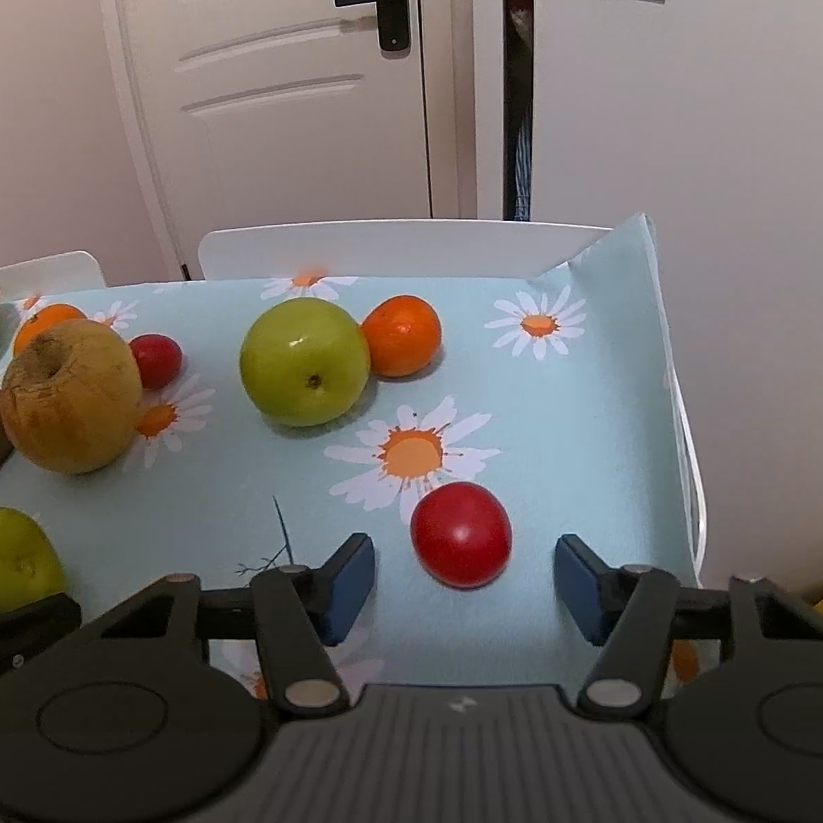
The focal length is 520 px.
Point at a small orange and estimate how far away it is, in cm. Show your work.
Location: (400, 336)
Endpoints: (393, 296), (413, 375)
Size in pixels = √((413 - 393)² + (375 - 296)²) = 81 px
Real size ≈ 3.7 cm
Distance from the camera = focal length × real size / size in pixels = 520 × 3.7 / 81 = 23.8 cm
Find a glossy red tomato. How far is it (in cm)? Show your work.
Location: (462, 534)
Endpoints: (442, 486), (482, 585)
Size in pixels = √((482 - 442)² + (585 - 486)²) = 107 px
Real size ≈ 3.4 cm
Distance from the camera = focal length × real size / size in pixels = 520 × 3.4 / 107 = 16.5 cm
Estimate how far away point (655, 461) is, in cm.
17.0
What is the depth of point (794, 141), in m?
0.258
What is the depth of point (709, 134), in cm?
27.1
